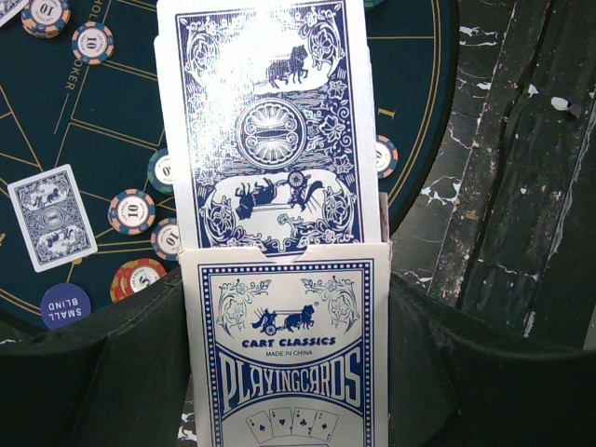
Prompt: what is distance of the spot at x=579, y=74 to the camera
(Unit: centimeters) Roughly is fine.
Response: 35 centimeters

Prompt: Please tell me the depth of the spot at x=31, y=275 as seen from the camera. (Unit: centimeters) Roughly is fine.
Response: 34 centimeters

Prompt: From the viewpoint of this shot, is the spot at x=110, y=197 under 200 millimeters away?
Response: no

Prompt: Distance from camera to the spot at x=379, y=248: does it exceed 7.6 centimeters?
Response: yes

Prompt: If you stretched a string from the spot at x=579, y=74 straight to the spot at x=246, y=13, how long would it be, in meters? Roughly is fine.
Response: 0.38 meters

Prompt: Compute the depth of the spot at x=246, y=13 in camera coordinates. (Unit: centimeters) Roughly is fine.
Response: 11 centimeters

